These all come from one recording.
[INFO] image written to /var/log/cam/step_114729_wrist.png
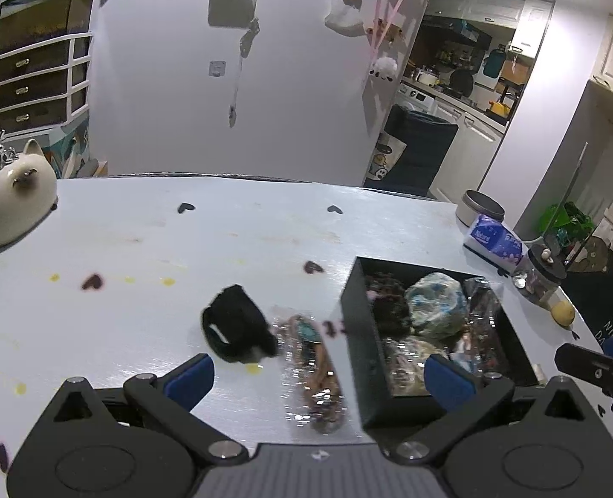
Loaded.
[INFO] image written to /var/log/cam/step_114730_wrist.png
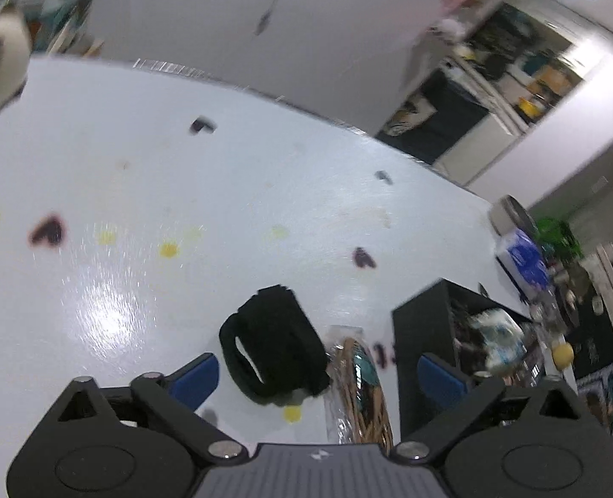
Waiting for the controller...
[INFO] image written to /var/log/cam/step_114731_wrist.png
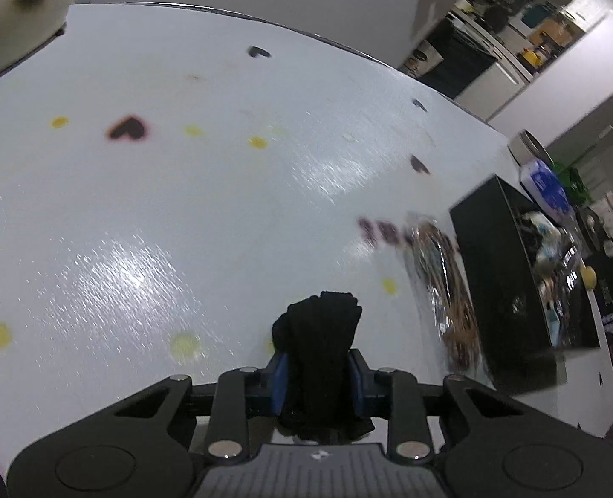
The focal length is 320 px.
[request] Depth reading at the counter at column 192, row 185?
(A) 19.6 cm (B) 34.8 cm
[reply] A
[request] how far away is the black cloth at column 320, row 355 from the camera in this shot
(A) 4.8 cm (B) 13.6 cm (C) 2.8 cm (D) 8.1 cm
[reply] B
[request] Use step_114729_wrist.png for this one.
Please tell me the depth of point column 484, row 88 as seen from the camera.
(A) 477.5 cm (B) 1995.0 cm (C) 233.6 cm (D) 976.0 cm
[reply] C
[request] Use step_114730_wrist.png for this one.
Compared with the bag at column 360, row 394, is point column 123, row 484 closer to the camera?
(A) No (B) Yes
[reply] B
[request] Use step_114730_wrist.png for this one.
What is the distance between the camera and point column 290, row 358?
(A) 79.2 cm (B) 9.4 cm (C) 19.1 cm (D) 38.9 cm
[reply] C
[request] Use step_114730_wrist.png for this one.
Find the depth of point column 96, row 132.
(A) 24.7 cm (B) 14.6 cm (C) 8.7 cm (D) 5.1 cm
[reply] A
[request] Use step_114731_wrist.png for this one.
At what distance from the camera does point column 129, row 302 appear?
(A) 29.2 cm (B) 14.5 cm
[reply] B
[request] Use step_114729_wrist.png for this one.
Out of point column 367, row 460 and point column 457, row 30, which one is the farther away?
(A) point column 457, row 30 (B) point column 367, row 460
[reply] A
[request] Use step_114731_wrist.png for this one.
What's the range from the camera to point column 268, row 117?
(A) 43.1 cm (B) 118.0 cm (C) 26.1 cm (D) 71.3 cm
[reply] C
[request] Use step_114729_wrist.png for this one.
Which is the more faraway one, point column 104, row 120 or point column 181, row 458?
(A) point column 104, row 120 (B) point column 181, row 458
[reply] A
